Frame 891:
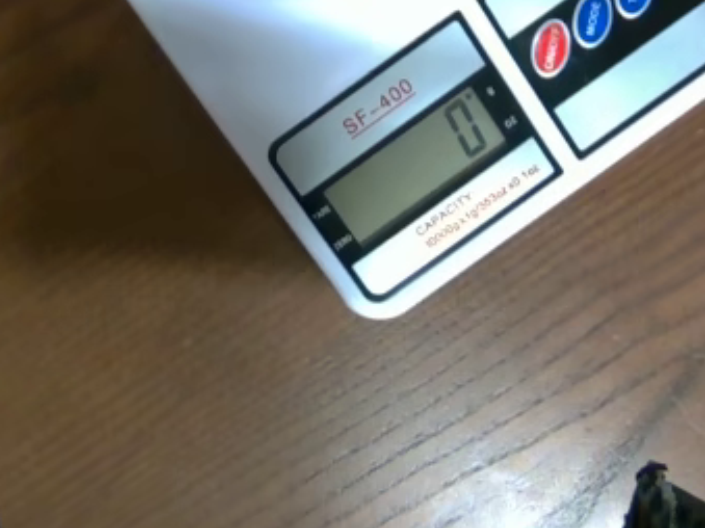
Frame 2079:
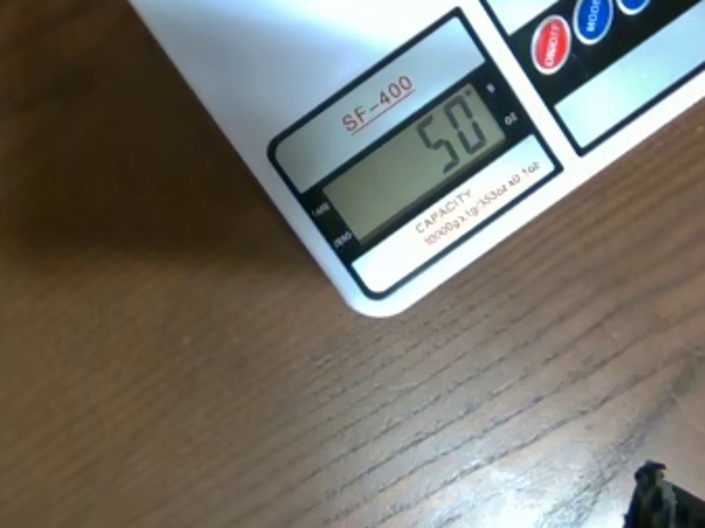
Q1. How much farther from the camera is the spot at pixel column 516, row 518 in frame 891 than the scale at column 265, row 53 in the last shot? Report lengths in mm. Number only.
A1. 29

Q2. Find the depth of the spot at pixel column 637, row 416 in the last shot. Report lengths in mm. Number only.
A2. 219

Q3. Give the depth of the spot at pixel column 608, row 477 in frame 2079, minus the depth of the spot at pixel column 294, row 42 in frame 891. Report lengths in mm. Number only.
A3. 29

